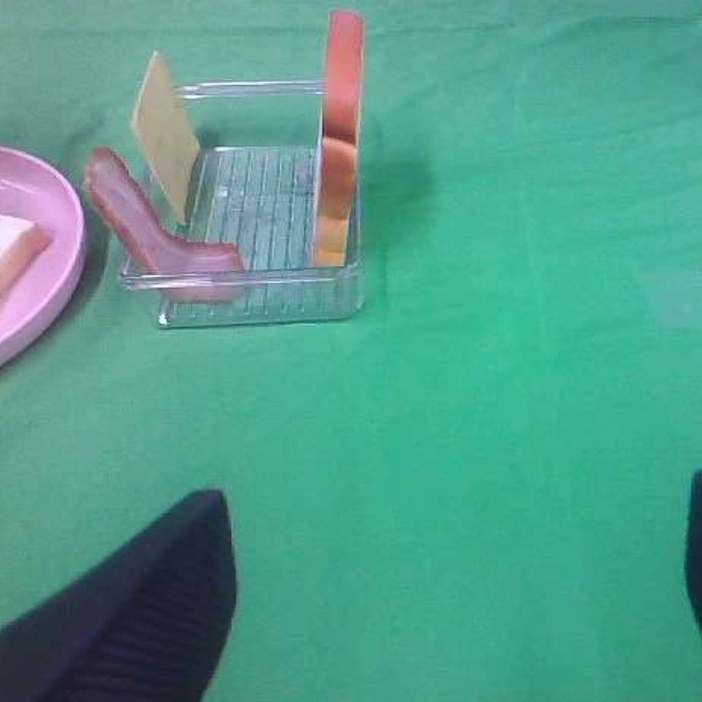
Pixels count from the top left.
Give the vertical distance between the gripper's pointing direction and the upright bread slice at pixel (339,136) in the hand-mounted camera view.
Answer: 1.1 inches up
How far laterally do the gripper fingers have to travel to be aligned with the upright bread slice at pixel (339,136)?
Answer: 2.1 inches to the left
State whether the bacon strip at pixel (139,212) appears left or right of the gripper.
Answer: left
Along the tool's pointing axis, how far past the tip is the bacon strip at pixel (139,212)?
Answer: 13.4 inches
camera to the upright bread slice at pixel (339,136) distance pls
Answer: 16.2 inches
